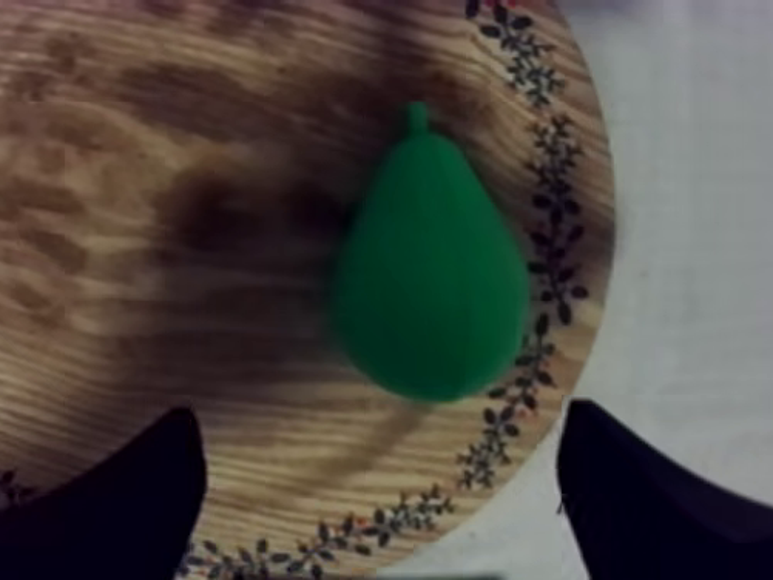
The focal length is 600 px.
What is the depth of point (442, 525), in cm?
23.6
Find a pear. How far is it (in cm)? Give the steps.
Position in the image: (426, 278)
Opposite edges: (384, 388), (483, 187)
Size in the image = √((483 − 384)² + (388 − 187)²) = 224 px
Real size ≈ 6.7 cm
Depth = focal length × real size ÷ size in the image = 600 × 6.7 ÷ 224 = 17.9 cm
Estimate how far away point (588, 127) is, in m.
0.20
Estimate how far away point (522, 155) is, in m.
0.20
